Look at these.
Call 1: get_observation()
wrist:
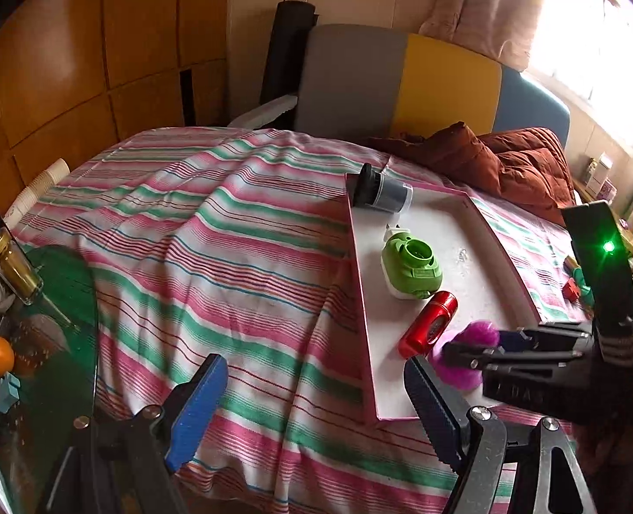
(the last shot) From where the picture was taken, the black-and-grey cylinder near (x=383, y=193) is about 12.1 in away.
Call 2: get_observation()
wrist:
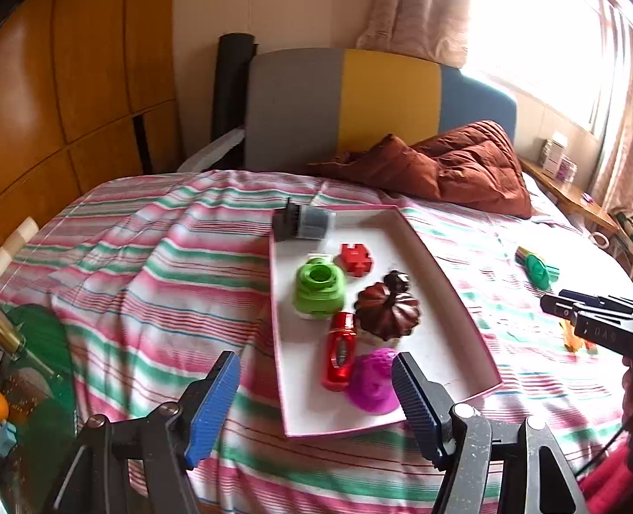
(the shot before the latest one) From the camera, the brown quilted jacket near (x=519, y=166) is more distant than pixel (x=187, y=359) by 11.5 in.
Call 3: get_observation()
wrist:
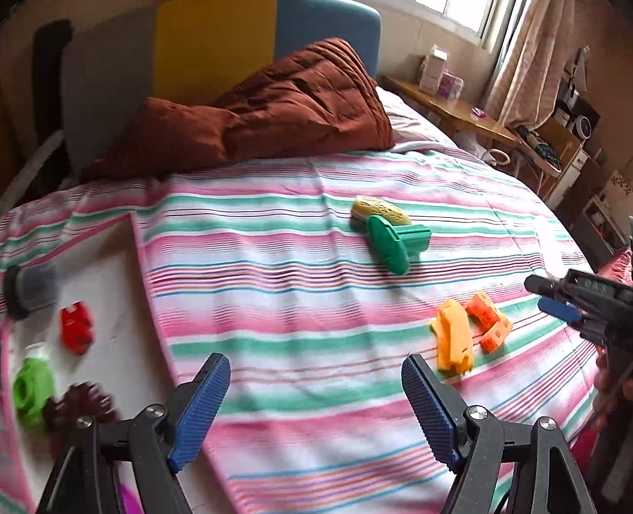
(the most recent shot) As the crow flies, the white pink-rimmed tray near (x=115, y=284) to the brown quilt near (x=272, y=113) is 11.9 in.
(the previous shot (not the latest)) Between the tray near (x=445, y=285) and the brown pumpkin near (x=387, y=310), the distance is 3.9 in.
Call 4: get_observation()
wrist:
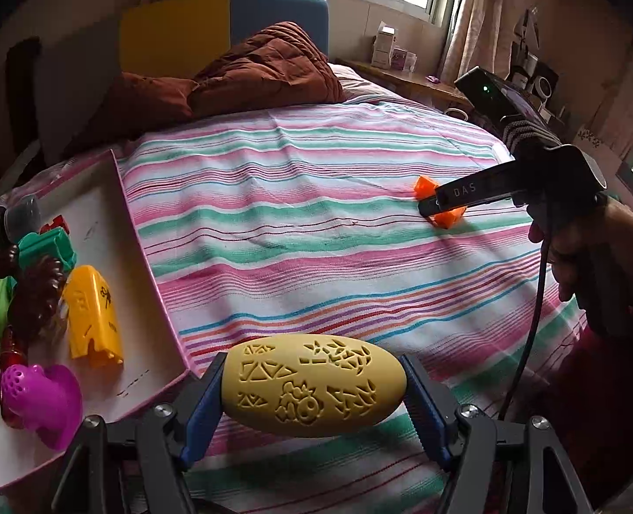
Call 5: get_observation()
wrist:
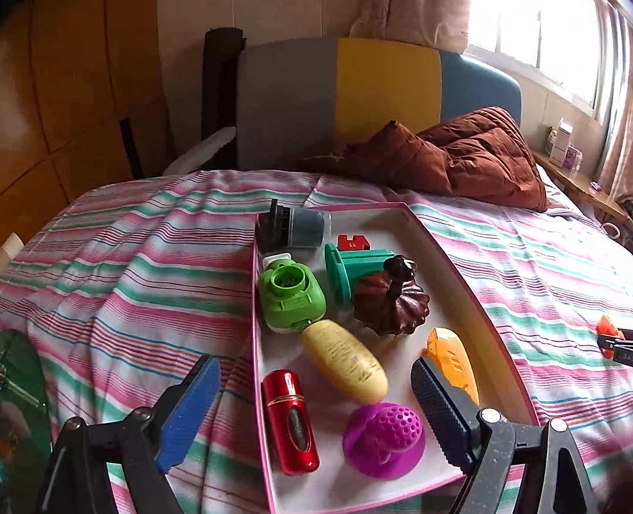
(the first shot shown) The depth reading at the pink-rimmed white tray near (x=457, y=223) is 13.5 in.
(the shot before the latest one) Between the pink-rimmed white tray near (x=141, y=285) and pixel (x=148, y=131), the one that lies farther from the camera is pixel (x=148, y=131).
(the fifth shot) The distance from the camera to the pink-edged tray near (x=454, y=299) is 9.3 in.
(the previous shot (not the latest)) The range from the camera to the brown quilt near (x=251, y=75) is 14.5 in.
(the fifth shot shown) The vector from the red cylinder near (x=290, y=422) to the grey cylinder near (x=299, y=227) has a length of 7.4 in.
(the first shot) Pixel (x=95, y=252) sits 9.8 in from the camera.
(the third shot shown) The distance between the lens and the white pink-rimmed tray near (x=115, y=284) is 8.1 in.
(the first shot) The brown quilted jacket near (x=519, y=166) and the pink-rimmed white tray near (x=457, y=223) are 13.7 in apart.
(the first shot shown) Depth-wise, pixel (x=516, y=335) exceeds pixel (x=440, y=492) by 1.6 in.
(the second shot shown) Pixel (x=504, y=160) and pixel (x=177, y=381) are 31.7 in apart.
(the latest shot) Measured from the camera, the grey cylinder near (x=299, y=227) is 10.9 in away.
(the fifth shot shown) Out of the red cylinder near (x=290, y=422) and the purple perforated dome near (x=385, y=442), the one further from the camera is the red cylinder.
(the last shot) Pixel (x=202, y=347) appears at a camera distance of 8.4 in.
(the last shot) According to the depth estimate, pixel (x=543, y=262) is 12.3 in from the camera.
